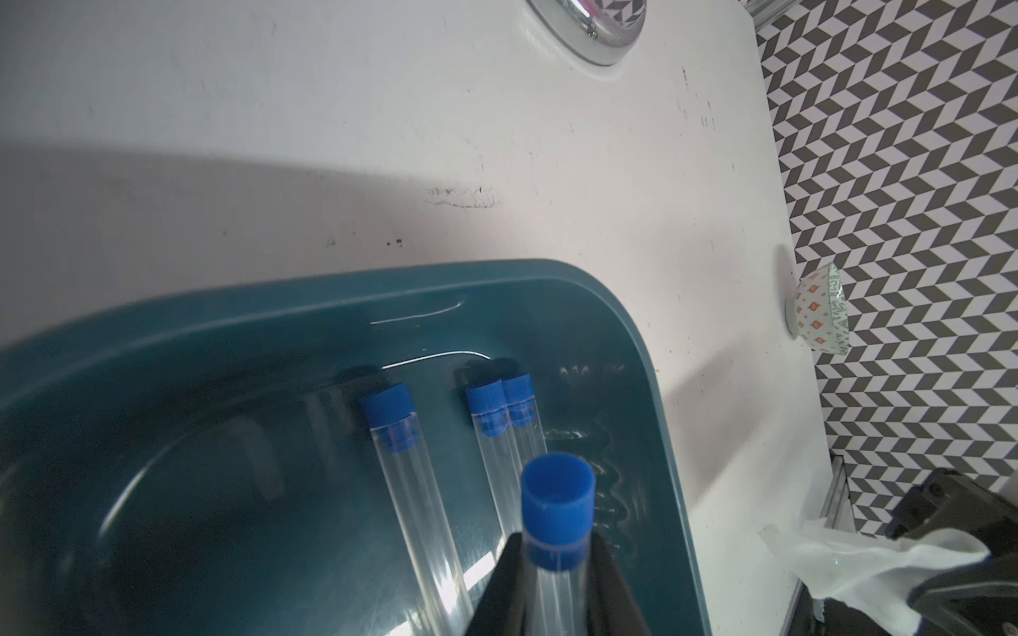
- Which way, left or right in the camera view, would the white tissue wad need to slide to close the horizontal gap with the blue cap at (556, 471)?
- Left
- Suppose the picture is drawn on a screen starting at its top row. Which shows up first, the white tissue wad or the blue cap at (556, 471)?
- The blue cap
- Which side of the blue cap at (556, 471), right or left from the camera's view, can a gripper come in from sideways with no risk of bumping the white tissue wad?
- Left
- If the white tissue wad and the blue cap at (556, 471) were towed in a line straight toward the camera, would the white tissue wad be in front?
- No
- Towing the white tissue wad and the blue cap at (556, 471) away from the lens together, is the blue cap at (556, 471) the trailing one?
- Yes
